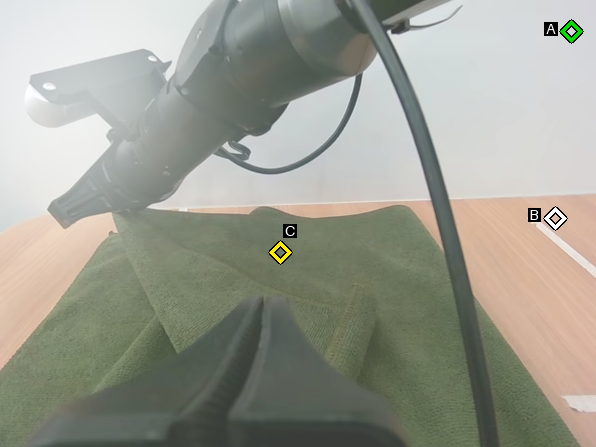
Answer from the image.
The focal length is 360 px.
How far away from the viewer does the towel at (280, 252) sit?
Approx. 38.1cm.

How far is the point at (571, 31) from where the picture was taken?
Approx. 39.8cm.

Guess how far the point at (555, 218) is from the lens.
Approx. 44.6cm.

